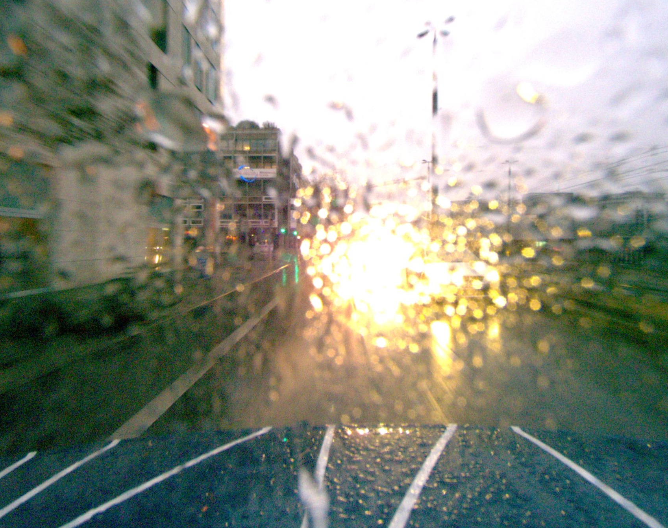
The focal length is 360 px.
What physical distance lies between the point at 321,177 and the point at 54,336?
63.6 metres

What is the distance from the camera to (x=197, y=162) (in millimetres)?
11788

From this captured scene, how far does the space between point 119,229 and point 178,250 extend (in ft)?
15.7

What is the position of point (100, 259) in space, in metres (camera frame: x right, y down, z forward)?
(-7.85, -0.17, 12.04)

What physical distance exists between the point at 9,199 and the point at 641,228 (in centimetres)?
7095

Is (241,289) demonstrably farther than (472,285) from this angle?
Yes

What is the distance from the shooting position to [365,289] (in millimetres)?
12516

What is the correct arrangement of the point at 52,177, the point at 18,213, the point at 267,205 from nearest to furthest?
the point at 18,213 < the point at 52,177 < the point at 267,205

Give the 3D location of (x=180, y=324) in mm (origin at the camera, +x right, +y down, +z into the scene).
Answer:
(-3329, 1290, 7854)

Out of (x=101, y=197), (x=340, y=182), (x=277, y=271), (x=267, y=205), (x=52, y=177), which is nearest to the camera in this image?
(x=52, y=177)

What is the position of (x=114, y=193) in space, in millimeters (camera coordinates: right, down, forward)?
(-7853, -2559, 12726)

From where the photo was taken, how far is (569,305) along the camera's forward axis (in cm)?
783

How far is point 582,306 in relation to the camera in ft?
24.4

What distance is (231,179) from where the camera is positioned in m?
61.1

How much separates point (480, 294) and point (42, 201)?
1220cm

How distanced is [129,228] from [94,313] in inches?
289

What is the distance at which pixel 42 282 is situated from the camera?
394 inches

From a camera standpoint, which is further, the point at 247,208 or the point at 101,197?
the point at 247,208

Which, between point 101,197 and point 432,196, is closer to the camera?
point 101,197

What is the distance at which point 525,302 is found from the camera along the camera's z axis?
28.8ft

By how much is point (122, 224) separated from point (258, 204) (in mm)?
49060

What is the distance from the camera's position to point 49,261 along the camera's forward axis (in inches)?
395

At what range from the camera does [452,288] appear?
951cm
